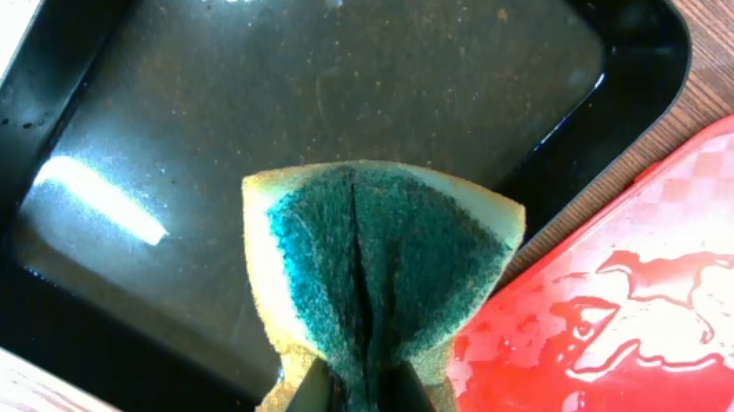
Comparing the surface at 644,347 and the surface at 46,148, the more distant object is the surface at 644,347.
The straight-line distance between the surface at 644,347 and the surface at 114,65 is 30.2 cm.
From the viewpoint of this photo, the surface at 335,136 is 20.1 cm away.
